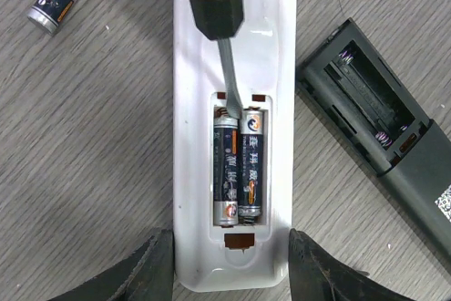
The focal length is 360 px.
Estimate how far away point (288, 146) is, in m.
0.15
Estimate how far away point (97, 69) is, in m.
0.14
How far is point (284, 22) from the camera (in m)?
0.14
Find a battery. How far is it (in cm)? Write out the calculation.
Pixel: (224, 125)
Endpoints: (225, 115), (226, 224)
Apparent span = sqrt((226 - 225)^2 + (224 - 115)^2) = 109 px
Physical span ≈ 4.3 cm
Depth = focal length * physical span / apparent span = 360 * 4.3 / 109 = 14.2 cm
